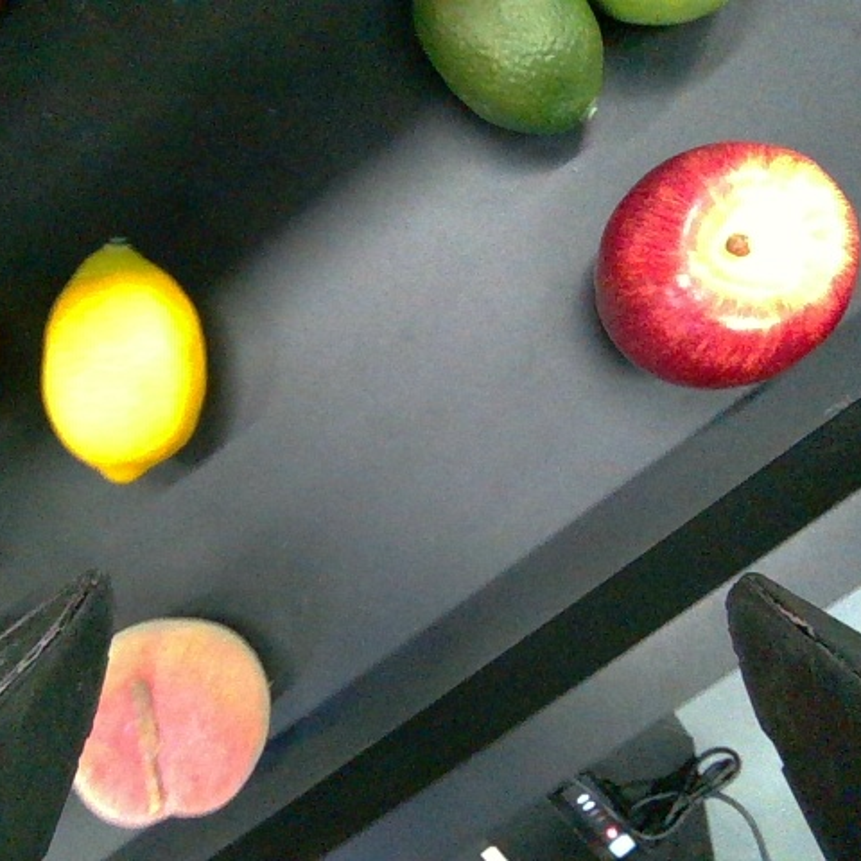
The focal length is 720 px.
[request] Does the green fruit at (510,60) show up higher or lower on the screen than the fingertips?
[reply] higher
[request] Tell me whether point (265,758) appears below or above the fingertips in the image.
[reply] below
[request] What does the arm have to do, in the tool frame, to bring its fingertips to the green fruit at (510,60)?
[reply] right 49 mm / up 60 mm / forward 226 mm
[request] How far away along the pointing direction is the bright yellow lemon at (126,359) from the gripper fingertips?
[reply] 178 mm
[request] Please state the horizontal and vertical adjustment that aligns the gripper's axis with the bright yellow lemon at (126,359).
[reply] left 98 mm / down 42 mm
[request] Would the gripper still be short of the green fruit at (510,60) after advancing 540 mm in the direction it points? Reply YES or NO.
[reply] NO
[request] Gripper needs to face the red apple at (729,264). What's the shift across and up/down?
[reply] right 106 mm / up 7 mm
